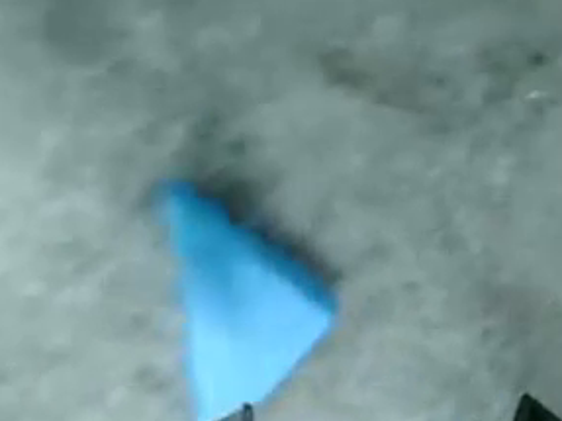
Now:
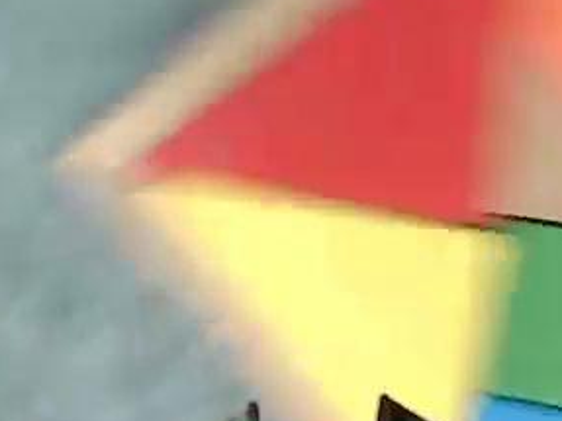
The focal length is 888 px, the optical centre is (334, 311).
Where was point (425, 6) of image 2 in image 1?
out of view
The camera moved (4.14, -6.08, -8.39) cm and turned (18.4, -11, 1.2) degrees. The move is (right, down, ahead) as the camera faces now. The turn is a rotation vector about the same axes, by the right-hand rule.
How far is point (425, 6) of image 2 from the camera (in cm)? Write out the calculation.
Match in image 1: out of view, so can't triangulate
Depth ≈ 14.8 cm
